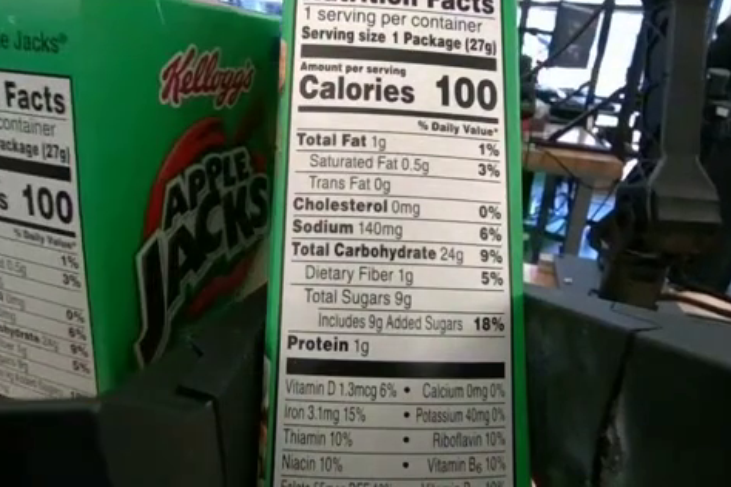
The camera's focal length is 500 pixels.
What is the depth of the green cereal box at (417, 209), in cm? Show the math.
Actual size ≈ 4.2 cm
Endpoints: (275, 209), (520, 209)
Size in pixels = 520 - 275 = 245 px
Depth = focal length × actual size / size in pixels = 500 × 4.2 / 245 = 8.6 cm
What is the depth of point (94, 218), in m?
0.086
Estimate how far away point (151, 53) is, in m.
0.089
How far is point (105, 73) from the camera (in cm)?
8.1
